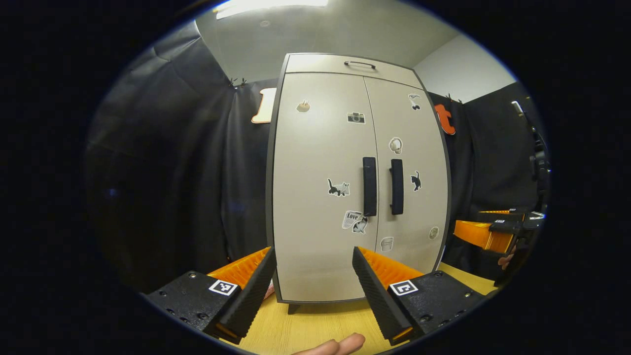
<question>Give me the range from the camera to the point at (251, 131). (Unit: centimeters)</question>
<answer>The point at (251, 131) sits about 76.6 cm away.</answer>
<question>how far away is the point at (310, 175) from the camera in this shot
(Unit: centimeters)</question>
<answer>It's 34.9 cm away.</answer>
<question>how far away is the point at (276, 62) from the point at (251, 131)
(Unit: centimeters)</question>
<answer>Somewhere around 65.0 cm.</answer>
<question>Compute the depth of the point at (199, 101) in camera coordinates. (Unit: centimeters)</question>
<answer>Its depth is about 47.7 cm.</answer>
<question>What's the camera depth reading for the point at (290, 255) (centimeters)?</question>
<answer>33.6 cm.</answer>
<question>How far do you reckon the point at (342, 65) is from the point at (310, 175) (centimeters)?</question>
<answer>It comes to 42.7 cm.</answer>
<question>Between the point at (342, 65) and the point at (276, 62), which is nearer the lens?</question>
<answer>The nearer one is the point at (342, 65).</answer>
